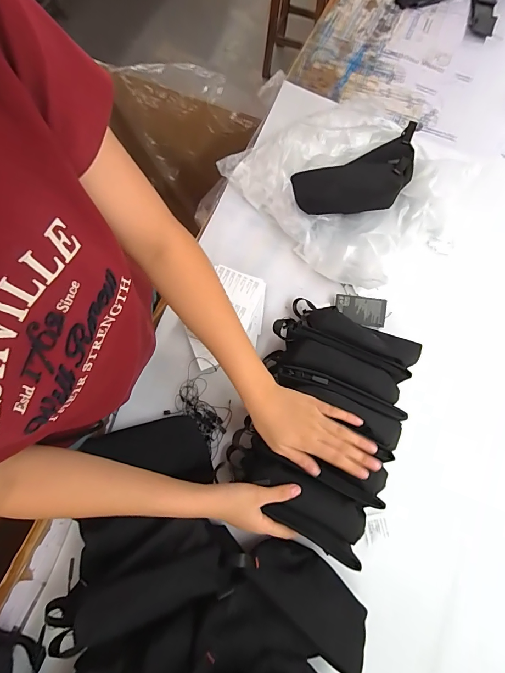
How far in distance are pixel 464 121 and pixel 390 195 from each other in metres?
0.358

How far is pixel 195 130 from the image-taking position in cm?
102.5

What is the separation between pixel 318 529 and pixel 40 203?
18.10 inches

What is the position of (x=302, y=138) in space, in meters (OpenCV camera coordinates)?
(0.090, -0.358, 0.635)

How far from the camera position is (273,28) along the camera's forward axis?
5.625 feet

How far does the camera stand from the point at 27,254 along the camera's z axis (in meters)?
0.234

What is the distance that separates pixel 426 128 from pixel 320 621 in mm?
921

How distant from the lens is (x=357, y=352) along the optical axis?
0.531 metres

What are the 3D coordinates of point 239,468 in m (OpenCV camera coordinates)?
(-0.020, 0.200, 0.534)

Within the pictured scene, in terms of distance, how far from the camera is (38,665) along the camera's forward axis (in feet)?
1.515

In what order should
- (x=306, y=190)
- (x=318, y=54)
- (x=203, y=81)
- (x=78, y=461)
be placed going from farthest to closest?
1. (x=203, y=81)
2. (x=318, y=54)
3. (x=306, y=190)
4. (x=78, y=461)

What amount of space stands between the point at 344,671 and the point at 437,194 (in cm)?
71.9

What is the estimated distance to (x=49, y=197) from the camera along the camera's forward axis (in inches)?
9.21

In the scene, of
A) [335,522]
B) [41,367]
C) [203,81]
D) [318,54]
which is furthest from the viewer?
[203,81]

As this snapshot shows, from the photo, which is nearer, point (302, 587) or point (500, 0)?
point (302, 587)

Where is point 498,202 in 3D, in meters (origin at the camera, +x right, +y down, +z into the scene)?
(0.530, -0.288, 0.758)

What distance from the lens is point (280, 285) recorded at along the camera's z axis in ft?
2.107

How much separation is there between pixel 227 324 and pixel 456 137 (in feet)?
2.305

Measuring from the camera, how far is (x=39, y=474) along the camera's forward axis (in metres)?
0.364

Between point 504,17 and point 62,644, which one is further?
point 504,17

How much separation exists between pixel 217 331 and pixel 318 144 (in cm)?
43.4

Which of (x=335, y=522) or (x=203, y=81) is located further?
(x=203, y=81)

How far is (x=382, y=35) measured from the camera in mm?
836
